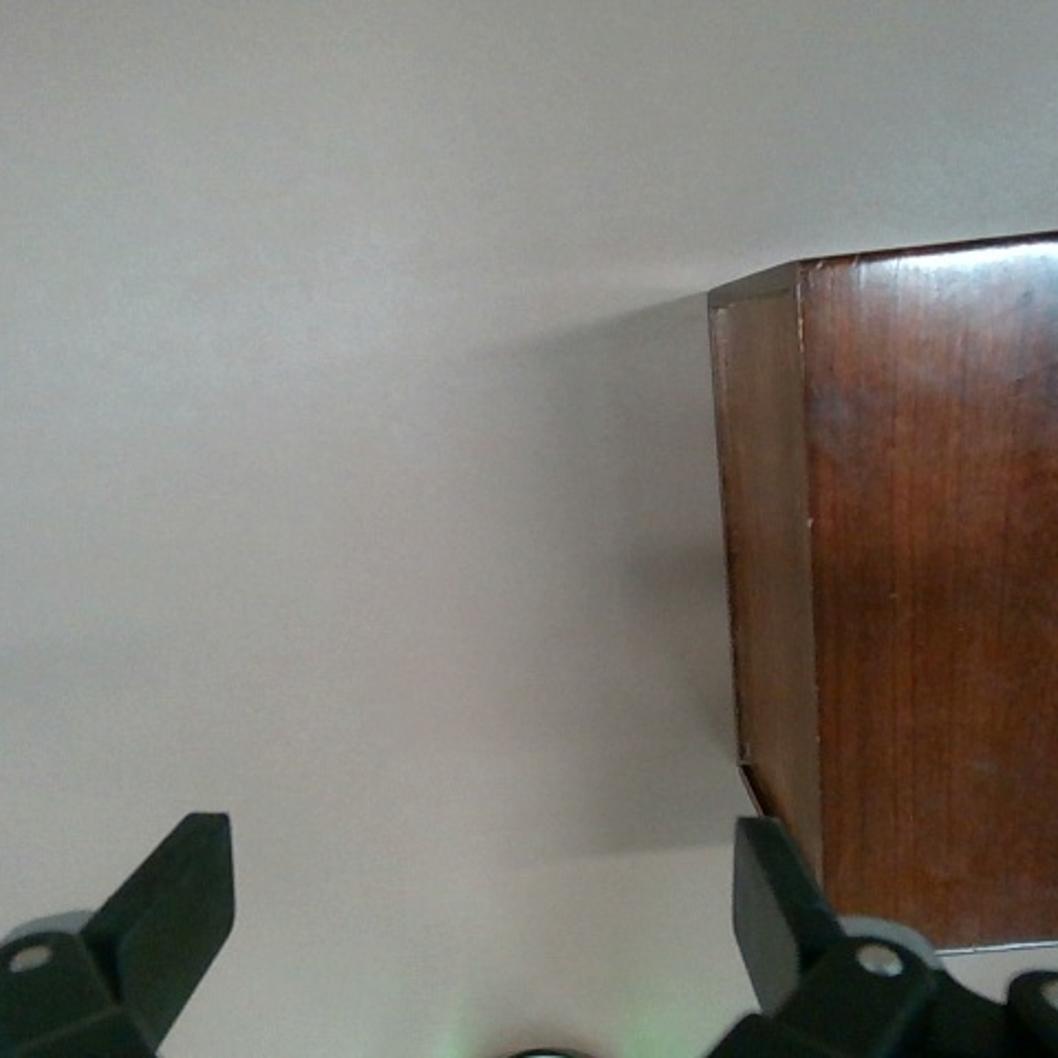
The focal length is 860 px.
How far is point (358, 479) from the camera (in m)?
0.596
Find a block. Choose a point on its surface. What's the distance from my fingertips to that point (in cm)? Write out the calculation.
Where the fingertips would meet: at (482, 861), depth ≈ 16.4 cm
Block: at (977, 435), depth ≈ 37.3 cm
Ahead = object depth - fingertip depth = 37.3 - 16.4 = 20.9 cm
Right of the fingertips ≈ 20.4 cm
Down from the fingertips ≈ -10.8 cm
Distance = √(ahead² + right² + down²) = √(20.9² + 20.4² + (-10.8)²) = 31.1 cm
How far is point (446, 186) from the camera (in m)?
0.554
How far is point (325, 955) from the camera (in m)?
0.679
